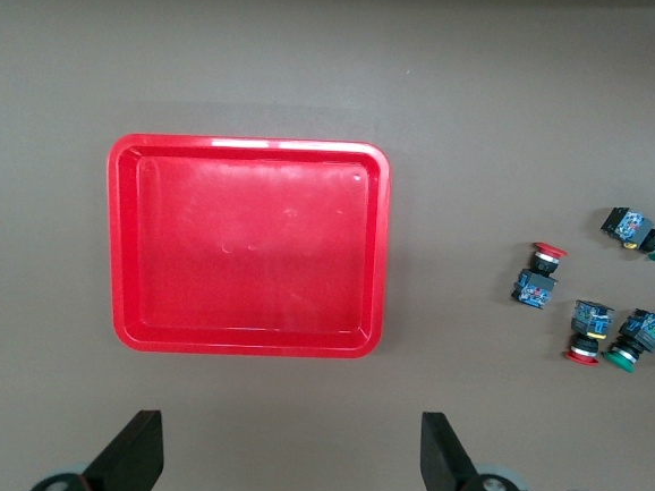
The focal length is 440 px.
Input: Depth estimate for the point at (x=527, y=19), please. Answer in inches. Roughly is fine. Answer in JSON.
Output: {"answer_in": 21}
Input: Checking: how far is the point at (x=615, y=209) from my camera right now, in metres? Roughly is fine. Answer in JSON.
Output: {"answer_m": 0.56}
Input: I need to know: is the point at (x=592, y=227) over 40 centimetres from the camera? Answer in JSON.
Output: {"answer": true}
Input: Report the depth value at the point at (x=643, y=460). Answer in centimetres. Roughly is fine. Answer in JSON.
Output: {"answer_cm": 61}
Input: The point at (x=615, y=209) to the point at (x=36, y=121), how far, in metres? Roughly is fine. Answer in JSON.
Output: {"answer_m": 0.73}
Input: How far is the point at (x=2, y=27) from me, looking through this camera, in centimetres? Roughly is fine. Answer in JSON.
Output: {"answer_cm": 51}
